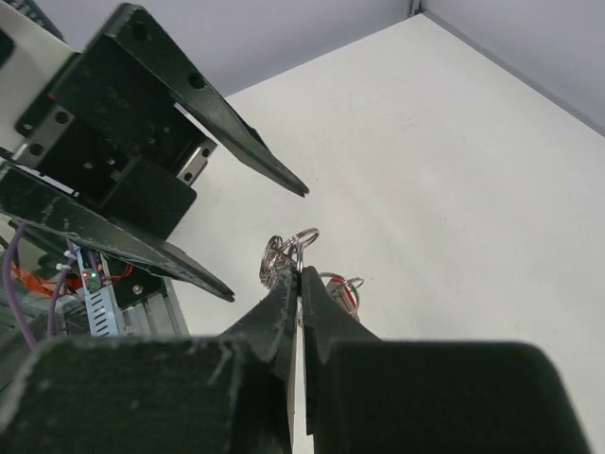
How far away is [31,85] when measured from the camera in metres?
0.170

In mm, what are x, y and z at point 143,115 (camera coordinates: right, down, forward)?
(-88, -62, 200)

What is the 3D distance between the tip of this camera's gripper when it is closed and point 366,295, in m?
0.360

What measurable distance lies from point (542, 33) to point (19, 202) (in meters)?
0.773

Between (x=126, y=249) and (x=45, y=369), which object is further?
(x=126, y=249)

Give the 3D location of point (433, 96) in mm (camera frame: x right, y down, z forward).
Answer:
(239, -245, 675)

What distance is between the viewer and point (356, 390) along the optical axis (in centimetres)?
3.2

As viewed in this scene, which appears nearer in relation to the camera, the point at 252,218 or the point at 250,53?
the point at 252,218

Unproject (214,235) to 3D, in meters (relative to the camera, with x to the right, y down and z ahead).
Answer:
(-0.140, 0.010, 0.574)

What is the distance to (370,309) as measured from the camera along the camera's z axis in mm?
481

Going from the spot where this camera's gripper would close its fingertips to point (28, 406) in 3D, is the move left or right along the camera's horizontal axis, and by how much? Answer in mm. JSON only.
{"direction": "left", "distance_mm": 22}

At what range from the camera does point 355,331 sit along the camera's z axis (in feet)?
0.272

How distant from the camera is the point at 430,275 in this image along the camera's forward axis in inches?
19.49

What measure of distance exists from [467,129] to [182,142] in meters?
0.543

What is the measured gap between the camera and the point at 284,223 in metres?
0.569

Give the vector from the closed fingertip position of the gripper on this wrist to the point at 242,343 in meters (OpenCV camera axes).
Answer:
(-0.004, -0.007, -0.114)

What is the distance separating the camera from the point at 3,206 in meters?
0.163

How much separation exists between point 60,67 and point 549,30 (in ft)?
2.383

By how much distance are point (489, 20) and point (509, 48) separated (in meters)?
0.072

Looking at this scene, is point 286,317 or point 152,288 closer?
point 286,317

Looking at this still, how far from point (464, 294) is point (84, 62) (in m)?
0.465

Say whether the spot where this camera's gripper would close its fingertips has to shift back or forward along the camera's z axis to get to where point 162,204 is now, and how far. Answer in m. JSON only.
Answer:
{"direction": "forward", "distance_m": 0.079}

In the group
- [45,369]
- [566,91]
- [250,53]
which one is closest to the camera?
[45,369]

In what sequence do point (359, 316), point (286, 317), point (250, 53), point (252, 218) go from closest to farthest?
point (286, 317)
point (359, 316)
point (252, 218)
point (250, 53)

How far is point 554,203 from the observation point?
52.8cm

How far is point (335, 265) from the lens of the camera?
1.709 ft

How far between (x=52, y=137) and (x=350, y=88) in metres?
0.624
